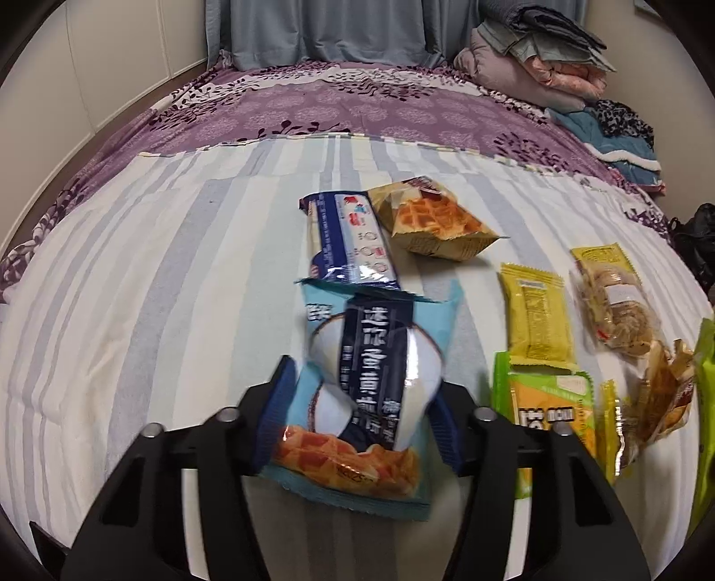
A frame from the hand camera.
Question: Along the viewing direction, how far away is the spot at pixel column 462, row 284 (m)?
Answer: About 0.169 m.

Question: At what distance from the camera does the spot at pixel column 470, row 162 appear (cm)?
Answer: About 40.5 cm.

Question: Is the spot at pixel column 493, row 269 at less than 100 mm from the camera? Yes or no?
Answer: No.

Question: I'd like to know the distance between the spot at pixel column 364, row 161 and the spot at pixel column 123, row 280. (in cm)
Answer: About 33.6 cm.

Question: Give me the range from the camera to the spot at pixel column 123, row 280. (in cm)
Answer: About 16.3 cm.

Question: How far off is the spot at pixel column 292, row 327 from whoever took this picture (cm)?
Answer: About 14.7 cm.

